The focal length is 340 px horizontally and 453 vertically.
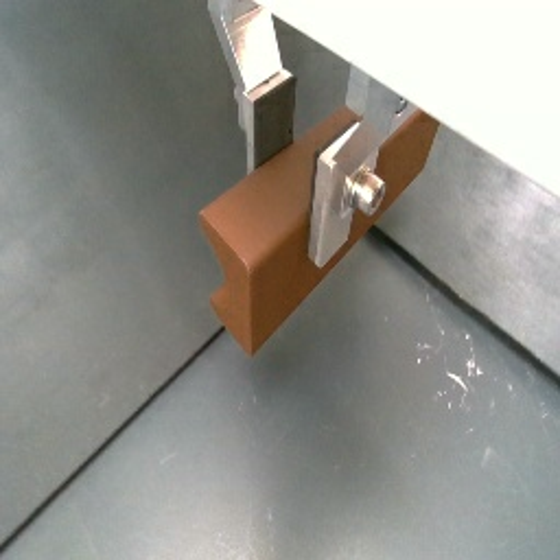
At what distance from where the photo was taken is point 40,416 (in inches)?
7.25

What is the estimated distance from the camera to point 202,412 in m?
0.22

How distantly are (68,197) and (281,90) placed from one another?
0.13 metres

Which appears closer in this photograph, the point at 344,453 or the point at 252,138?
the point at 252,138

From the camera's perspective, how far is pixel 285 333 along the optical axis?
244 millimetres

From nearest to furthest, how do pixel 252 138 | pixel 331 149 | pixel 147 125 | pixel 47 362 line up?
1. pixel 331 149
2. pixel 252 138
3. pixel 47 362
4. pixel 147 125

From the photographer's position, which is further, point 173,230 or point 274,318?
point 173,230

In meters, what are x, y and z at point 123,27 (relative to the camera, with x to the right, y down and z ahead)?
(-0.088, -0.112, 0.199)

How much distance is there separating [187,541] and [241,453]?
45 millimetres

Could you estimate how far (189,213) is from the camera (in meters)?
0.22

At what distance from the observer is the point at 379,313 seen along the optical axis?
0.824 ft

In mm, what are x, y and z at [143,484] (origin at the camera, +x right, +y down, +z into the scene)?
(-76, 88, 198)

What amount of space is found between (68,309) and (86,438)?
2.25 inches

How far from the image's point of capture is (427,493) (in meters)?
0.20

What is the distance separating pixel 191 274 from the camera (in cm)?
22.6

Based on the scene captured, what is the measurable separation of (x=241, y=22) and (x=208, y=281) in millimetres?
132

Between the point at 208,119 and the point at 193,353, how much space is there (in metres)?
0.12

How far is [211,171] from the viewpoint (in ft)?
0.76

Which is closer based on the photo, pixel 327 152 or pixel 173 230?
pixel 327 152

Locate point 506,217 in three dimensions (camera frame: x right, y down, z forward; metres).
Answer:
(0.160, -0.033, 0.233)

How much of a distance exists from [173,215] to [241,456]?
120mm

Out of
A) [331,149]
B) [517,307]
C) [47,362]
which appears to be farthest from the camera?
[517,307]

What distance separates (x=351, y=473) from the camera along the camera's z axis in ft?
0.66
